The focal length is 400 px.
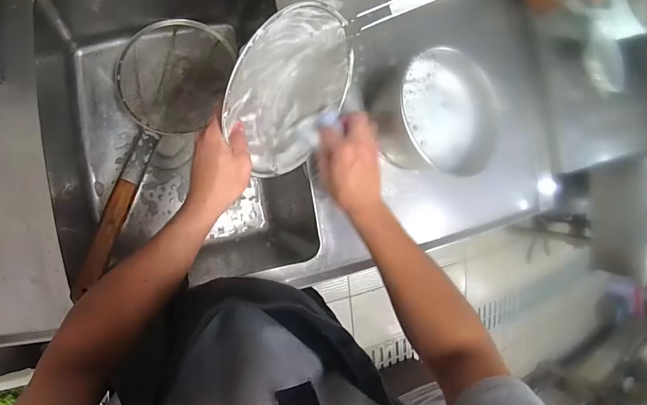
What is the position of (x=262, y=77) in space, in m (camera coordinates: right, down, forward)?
(-0.070, -0.148, 0.447)

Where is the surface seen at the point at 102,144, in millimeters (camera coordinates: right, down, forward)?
(-421, -114, 666)

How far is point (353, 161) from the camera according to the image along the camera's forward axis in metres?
0.485

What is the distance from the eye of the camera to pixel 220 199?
39.4cm

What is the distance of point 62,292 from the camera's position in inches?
16.83

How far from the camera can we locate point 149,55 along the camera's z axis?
66.4cm

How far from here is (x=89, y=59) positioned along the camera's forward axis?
0.644 m

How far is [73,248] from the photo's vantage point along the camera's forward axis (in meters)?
0.490

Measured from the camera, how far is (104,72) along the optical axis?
2.171 feet

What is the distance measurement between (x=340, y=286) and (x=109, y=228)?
1.142 metres

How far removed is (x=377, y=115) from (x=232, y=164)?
25.5 centimetres

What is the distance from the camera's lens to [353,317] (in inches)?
61.24

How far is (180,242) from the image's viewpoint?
0.374 meters

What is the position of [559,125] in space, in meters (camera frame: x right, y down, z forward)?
(0.523, -0.164, 0.737)
